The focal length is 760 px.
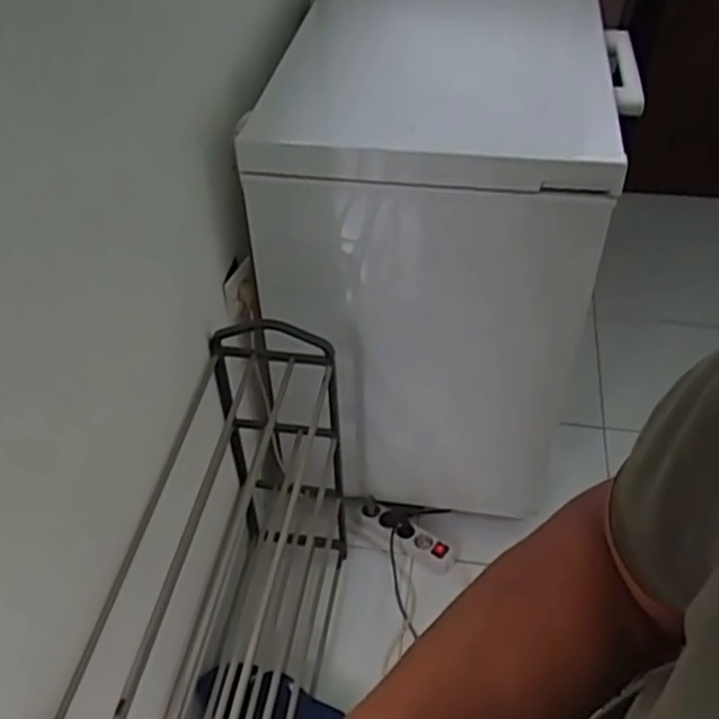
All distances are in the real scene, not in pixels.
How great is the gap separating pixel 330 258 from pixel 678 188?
126.5 centimetres

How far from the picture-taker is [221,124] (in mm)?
963

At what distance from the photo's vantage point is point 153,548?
126.4cm

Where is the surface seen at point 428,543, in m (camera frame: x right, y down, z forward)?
(0.138, 0.366, 1.509)

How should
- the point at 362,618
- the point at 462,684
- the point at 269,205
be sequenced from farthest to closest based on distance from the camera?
the point at 362,618 → the point at 269,205 → the point at 462,684

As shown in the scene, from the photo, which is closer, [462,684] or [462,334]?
[462,684]

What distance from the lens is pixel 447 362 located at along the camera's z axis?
1379mm

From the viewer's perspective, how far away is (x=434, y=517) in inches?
60.81

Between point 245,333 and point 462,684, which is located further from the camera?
point 245,333

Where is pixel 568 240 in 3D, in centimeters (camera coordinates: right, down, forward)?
(30.8, -17.5, 111.6)

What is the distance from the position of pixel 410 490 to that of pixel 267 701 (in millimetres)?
518

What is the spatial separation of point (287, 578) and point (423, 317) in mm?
587

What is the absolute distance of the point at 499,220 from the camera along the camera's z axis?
1.046 m

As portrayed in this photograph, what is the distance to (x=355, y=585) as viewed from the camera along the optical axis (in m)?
1.508

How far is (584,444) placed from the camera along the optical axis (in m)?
1.722

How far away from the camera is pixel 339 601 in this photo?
149.0 cm

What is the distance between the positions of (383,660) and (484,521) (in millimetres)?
344

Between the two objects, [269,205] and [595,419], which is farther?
[595,419]

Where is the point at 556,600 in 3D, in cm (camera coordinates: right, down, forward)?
(9.0, 11.1, 34.9)

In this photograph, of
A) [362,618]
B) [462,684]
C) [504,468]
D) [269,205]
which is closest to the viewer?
[462,684]

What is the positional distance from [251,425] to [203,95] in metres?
0.575

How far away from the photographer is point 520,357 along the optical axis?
1.427 meters

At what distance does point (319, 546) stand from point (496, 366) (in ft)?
1.642
